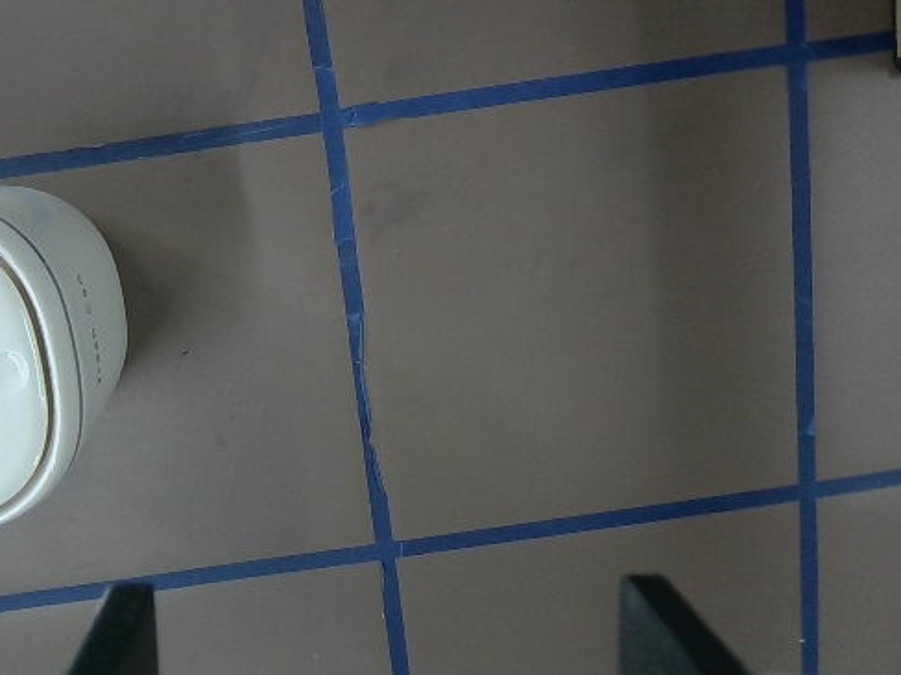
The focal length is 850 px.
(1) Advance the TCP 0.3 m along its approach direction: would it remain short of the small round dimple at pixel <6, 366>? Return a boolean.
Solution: false
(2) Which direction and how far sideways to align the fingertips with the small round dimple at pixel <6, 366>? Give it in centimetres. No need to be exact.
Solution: left: 13
